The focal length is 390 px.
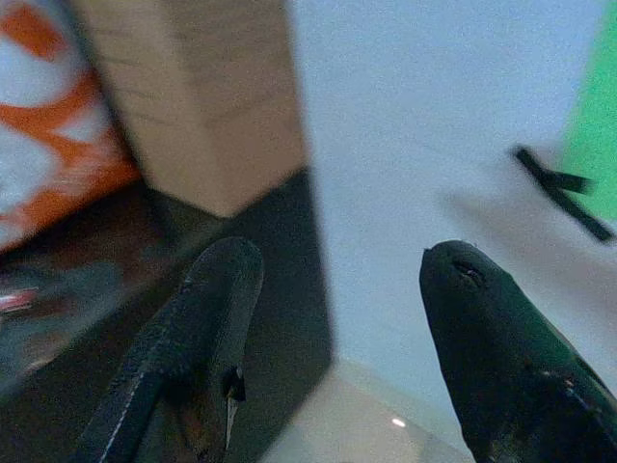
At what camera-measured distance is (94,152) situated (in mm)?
488

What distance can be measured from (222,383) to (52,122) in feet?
1.597

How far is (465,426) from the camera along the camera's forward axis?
0.075 meters

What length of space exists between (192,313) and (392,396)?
842 mm

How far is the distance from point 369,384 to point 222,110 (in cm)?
66.7

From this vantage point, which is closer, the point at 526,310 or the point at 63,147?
the point at 526,310

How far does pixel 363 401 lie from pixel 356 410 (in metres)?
0.024

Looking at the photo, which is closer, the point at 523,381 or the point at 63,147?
the point at 523,381

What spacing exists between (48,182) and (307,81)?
331 mm

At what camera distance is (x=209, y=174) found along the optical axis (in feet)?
1.379

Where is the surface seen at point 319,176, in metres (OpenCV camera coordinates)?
(0.012, -0.082, 0.583)

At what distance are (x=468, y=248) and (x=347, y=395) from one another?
821mm

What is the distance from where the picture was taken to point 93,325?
357 millimetres

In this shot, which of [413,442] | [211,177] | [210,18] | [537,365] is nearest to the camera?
[537,365]

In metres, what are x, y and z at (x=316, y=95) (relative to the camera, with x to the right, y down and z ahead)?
(0.007, -0.173, 0.497)

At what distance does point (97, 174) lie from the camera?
50.1cm

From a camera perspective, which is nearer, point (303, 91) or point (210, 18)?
point (210, 18)

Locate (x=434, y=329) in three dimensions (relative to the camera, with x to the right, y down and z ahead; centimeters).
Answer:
(2.9, 2.3, 9.1)

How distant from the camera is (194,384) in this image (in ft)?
0.198

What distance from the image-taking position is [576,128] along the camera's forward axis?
0.337m

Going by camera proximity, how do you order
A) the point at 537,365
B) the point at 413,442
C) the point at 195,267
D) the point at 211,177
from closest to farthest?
the point at 537,365
the point at 195,267
the point at 211,177
the point at 413,442

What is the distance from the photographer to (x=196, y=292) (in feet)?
0.238

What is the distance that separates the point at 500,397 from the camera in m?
0.065
